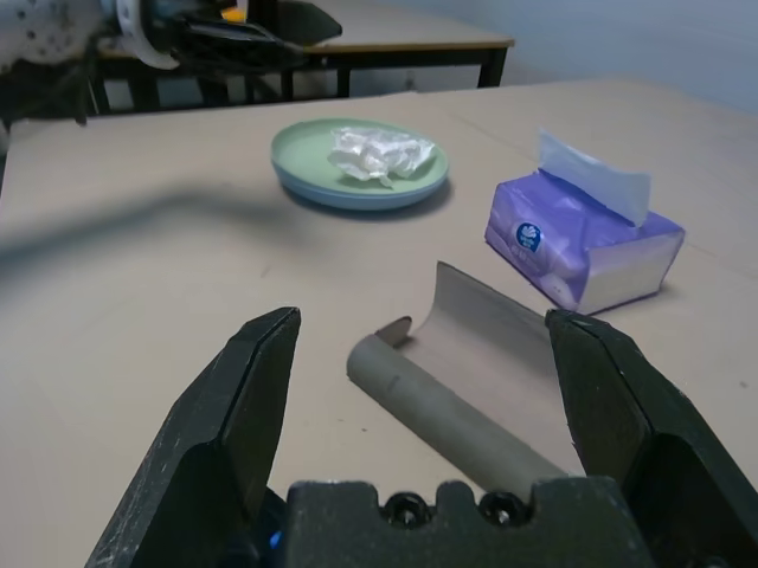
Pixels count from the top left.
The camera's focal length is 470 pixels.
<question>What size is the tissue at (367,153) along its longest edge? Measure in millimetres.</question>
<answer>99 mm</answer>
